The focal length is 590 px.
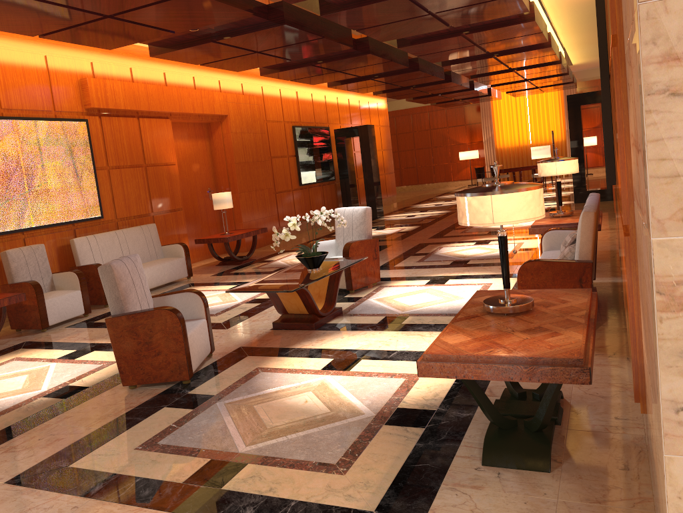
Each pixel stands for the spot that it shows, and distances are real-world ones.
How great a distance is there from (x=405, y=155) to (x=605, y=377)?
2409 centimetres

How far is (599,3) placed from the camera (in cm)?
403

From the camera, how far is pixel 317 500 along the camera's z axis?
2676 millimetres

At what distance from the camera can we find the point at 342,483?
110 inches

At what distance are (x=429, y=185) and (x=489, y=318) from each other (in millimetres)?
24344

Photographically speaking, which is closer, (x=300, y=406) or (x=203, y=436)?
(x=203, y=436)

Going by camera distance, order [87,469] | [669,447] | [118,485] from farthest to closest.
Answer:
[87,469] > [118,485] > [669,447]

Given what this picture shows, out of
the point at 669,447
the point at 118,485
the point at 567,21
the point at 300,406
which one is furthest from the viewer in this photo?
the point at 567,21

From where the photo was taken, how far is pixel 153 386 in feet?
14.7

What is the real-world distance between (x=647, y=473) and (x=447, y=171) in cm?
2456

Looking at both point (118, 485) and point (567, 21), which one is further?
point (567, 21)

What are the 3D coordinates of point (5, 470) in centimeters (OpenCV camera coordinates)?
(-190, 134, 335)

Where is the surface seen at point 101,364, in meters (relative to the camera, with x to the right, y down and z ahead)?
(-2.13, 1.16, 5.23)

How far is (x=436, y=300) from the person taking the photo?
20.1 ft

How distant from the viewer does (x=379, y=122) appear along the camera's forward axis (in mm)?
19791

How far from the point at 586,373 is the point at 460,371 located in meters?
0.51

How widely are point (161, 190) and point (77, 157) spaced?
5.85 feet

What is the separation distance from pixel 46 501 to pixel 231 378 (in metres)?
1.66

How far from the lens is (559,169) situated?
22.0 ft

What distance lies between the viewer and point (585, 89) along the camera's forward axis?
23.8m

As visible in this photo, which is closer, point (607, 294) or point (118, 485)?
point (118, 485)

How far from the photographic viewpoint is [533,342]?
104 inches

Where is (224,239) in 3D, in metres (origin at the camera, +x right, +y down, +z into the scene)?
(-1.96, 0.11, 9.88)
